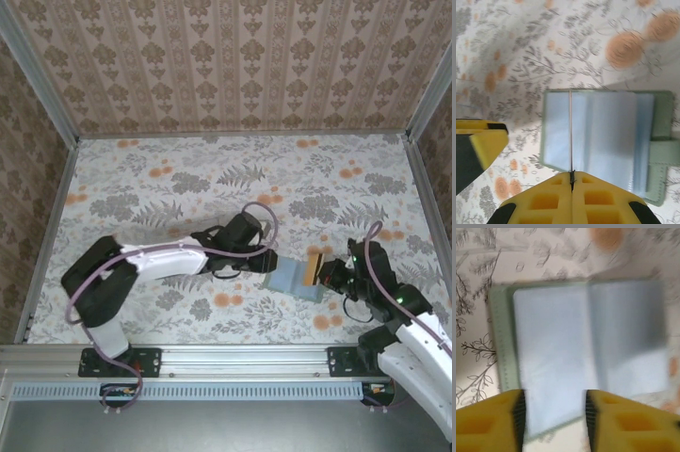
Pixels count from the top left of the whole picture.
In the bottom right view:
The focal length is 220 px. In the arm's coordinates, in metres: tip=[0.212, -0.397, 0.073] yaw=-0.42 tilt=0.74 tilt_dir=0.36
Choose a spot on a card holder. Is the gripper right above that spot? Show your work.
Card holder: pixel (590, 352)
Where the gripper would land: (507, 376)
Offset right in the image ≈ 0.066 m
Offset up in the image ≈ 0.011 m
Image right, in the arm's axes = (cos(yaw), sin(yaw)) = (cos(-0.42), sin(-0.42)) = (0.913, -0.408)
Image up, in the arm's axes = (-sin(yaw), cos(yaw)) = (0.408, 0.913)
Move = offset right · image right + offset up · image up = 0.066 · (0.913, -0.408) + 0.011 · (0.408, 0.913) = (0.065, -0.017) m
Target = tip + move = (0.212, -0.397) + (0.065, -0.017) = (0.277, -0.414) m
Distance to move = √(0.065² + (-0.017)²) = 0.067 m
Lined up (within 0.02 m)? 0.067 ≥ 0.02, so no
